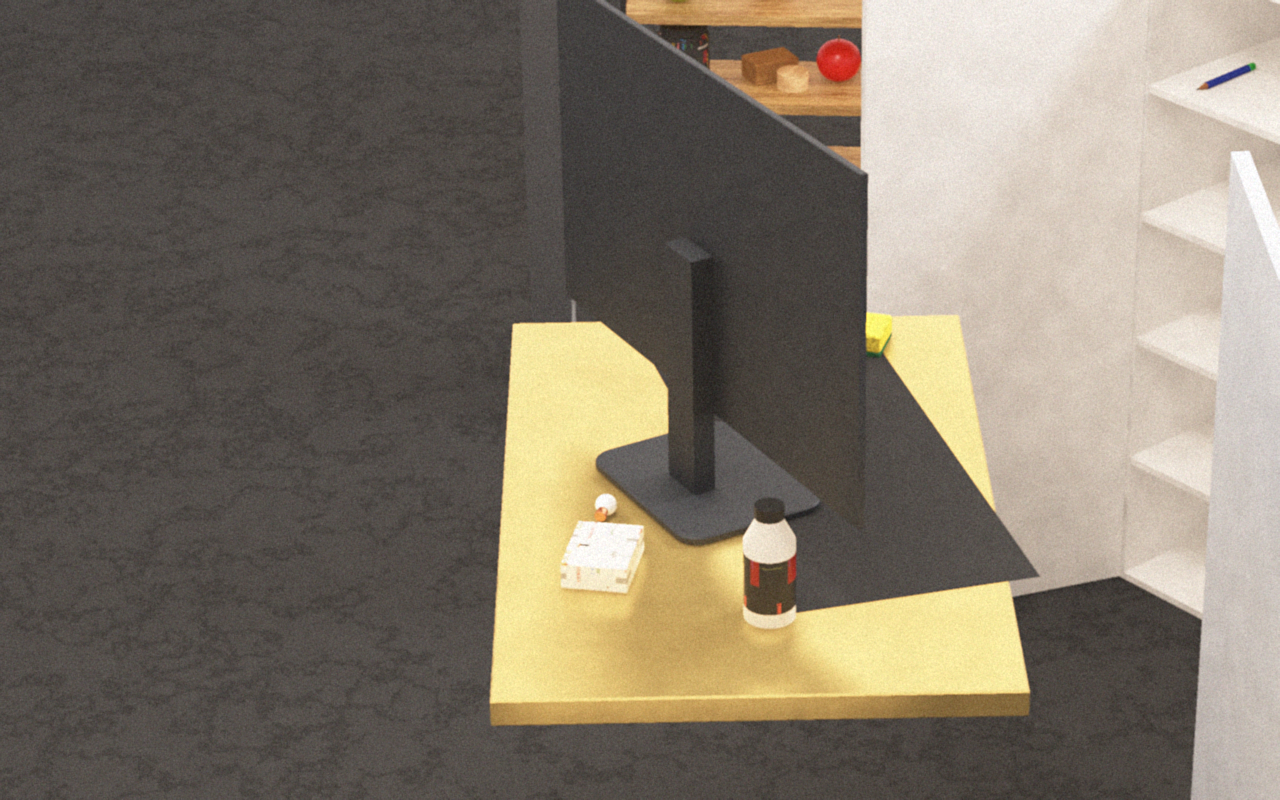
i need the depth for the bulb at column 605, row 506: I'd estimate 3.70 m.
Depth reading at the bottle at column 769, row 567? The depth is 3.48 m.
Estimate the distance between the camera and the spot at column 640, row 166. 3.72 m from the camera.
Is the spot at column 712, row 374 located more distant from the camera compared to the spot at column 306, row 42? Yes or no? no
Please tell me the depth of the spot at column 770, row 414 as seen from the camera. Roughly 3.59 m.
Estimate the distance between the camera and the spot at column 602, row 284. Roughly 3.87 m.
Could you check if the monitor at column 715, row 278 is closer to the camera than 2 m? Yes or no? no
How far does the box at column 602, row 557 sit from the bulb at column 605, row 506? I get 0.13 m.
